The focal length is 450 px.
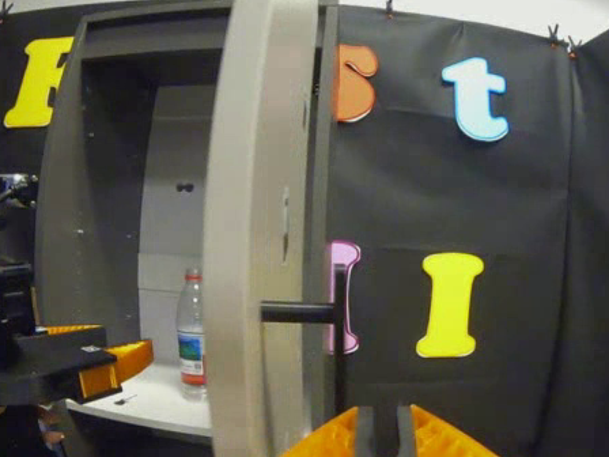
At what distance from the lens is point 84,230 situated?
0.604 m

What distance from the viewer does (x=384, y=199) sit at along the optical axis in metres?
1.029

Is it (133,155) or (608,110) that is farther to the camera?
(608,110)

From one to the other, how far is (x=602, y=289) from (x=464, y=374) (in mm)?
446

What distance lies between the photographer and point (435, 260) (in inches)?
40.65

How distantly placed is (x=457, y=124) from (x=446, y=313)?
0.554m

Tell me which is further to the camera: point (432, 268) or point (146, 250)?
point (432, 268)

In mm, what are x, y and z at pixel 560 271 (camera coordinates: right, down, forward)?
(687, 141, 1029)

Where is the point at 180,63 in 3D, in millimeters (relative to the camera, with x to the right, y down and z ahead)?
(-211, -296, 642)

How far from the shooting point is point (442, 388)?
1.020 metres

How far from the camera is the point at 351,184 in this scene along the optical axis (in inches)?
40.24

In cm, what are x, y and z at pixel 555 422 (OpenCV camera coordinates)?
(67.1, 63.8, 96.5)

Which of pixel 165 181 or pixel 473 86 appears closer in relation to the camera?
pixel 165 181

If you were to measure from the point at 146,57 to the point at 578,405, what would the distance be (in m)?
1.320

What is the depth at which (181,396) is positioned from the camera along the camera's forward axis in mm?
602

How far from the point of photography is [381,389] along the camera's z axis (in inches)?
39.92

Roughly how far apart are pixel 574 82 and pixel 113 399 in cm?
142.9

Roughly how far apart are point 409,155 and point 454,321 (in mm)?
489

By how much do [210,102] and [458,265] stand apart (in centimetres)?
72.5

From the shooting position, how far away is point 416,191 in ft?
3.398

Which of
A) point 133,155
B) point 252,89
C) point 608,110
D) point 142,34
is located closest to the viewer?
point 252,89

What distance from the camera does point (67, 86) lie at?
0.531 m

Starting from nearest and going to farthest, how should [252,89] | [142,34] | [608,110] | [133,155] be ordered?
[252,89] → [142,34] → [133,155] → [608,110]
